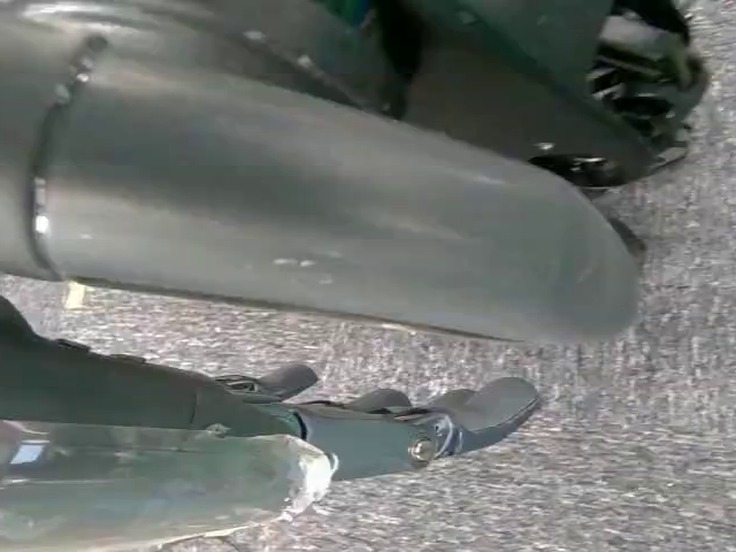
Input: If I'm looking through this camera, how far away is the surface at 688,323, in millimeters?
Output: Roughly 347 millimeters.
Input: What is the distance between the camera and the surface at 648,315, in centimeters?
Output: Roughly 35.6 centimeters.
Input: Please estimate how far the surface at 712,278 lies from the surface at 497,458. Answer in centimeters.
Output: Roughly 20.3 centimeters.
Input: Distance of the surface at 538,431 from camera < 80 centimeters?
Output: Yep.
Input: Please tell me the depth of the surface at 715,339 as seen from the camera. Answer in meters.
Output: Roughly 0.340 meters.
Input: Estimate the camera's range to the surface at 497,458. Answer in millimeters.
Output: Roughly 368 millimeters.
